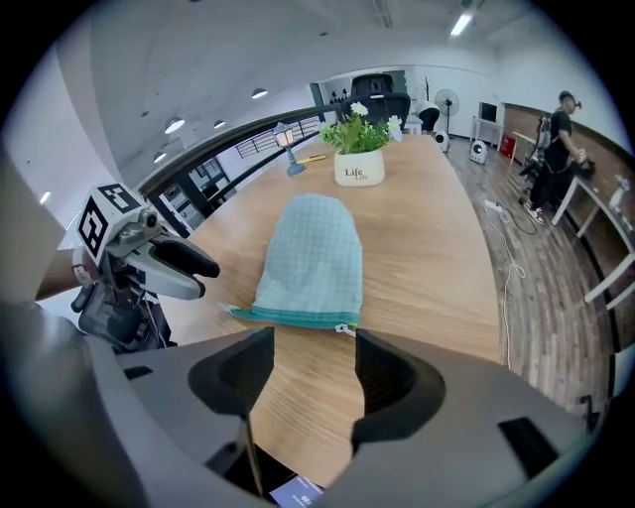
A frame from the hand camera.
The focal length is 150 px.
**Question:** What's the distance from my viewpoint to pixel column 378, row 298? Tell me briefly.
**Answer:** Estimated at 16.2 cm.

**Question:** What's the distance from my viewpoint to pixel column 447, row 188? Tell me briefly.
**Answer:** Estimated at 24.9 cm.

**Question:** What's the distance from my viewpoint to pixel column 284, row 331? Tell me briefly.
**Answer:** Estimated at 16.8 cm.

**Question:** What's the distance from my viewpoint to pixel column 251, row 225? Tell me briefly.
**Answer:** Estimated at 35.3 cm.

